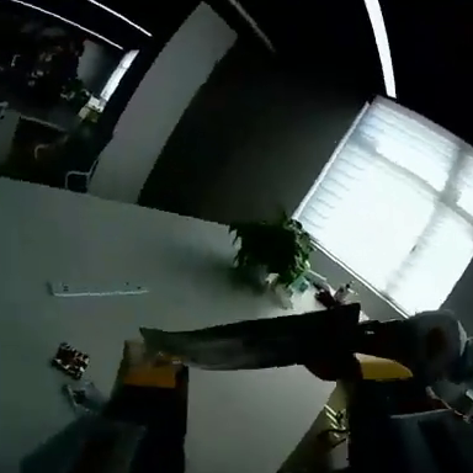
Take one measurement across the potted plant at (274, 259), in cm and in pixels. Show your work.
Real span ≈ 31.2 cm
Edge pixels: (266, 221), (280, 285)
Span in the image = sqrt((280 - 266)^2 + (285 - 221)^2) = 66 px
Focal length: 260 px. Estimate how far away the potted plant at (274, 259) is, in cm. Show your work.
Depth = focal length * real span / span in the image = 260 * 31.2 / 66 = 122.9 cm
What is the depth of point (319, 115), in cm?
265.3
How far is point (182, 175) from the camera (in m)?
3.454
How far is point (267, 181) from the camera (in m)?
2.869
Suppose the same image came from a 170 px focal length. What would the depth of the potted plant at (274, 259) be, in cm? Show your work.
Depth = focal length * real span / span in the image = 170 * 31.2 / 66 = 80.4 cm
